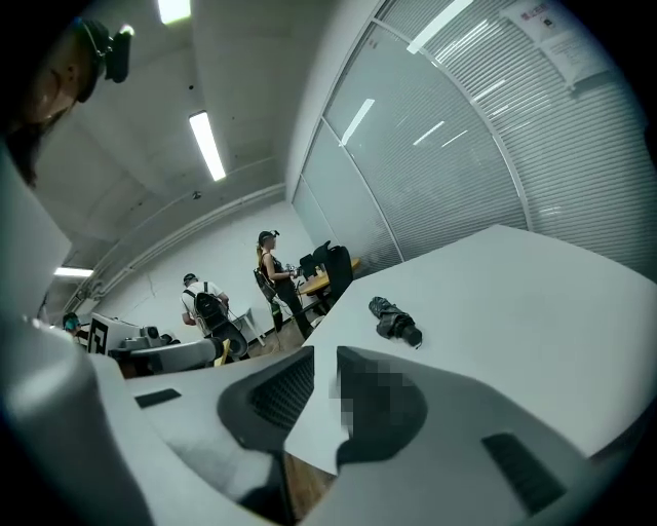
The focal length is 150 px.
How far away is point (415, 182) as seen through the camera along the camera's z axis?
96.9 centimetres

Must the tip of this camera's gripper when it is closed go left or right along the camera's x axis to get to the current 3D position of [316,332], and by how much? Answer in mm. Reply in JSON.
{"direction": "left", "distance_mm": 47}

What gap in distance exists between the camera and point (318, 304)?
188.8 centimetres

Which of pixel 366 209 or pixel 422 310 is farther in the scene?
pixel 366 209

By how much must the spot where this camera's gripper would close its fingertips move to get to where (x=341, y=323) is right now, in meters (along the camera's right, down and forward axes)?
(0.056, 0.177, 0.500)

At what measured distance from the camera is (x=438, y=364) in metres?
0.229

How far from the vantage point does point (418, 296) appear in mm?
492

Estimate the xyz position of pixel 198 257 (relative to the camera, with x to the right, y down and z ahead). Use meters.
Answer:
(-2.611, -0.180, 2.567)

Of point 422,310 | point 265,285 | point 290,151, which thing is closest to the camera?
point 422,310

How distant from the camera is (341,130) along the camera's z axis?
4.013ft

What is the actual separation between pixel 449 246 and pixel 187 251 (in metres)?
3.960

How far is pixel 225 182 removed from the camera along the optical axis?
2474 millimetres

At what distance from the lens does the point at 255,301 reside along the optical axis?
2846 millimetres

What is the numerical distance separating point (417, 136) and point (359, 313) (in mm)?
1157

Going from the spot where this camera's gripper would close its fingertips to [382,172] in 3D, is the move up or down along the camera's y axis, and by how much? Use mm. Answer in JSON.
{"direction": "up", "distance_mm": 844}

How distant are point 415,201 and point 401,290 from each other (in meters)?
0.827

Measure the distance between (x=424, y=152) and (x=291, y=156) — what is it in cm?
215.9

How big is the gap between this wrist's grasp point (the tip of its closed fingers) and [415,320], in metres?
0.390

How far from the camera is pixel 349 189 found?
159.1 cm

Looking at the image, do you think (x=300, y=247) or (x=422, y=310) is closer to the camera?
(x=422, y=310)

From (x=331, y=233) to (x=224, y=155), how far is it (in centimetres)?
242.9

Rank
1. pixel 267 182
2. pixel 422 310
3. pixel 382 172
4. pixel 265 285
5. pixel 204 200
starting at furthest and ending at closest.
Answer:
pixel 267 182 → pixel 204 200 → pixel 265 285 → pixel 382 172 → pixel 422 310

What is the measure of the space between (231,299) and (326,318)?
109.02 inches

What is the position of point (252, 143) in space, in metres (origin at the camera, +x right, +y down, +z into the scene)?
(-1.424, -2.270, 2.248)

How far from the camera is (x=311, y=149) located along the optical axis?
1.744 m

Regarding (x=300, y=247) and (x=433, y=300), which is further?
(x=300, y=247)

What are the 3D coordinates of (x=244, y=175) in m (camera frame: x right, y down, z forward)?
(-1.690, -1.826, 2.625)
